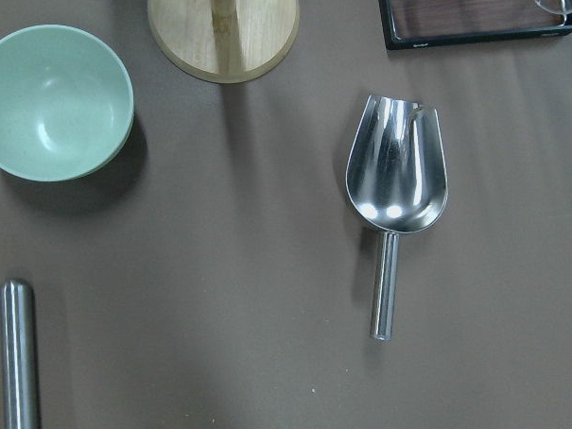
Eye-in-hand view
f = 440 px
Which would the camera see as farther away: the point at column 563, row 337 or the point at column 12, row 411? Answer in JSON.
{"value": "point at column 563, row 337"}
What's the distance from my viewpoint to the point at column 430, row 418? (in inches) Round it. Answer in JSON.
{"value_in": 17}
Tell me the distance between the point at column 33, row 75 and the point at column 228, row 302. (in inches) Round it. Answer in JSON.
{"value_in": 11}
I want to know how far the point at column 33, row 75 is from the camera. (in inches) Round it. Answer in JSON.
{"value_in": 16}
What's the distance to the point at column 145, row 307 from the camera position? (in inches) Round it. Answer in JSON.
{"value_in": 16}
Tell me if the point at column 228, row 302 is nearer to the camera than 40 inches. Answer in JSON.
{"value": true}
Where along the depth axis is the point at column 407, row 70, counting from the camera? (in inches) Round it. Answer in JSON.
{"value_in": 18}
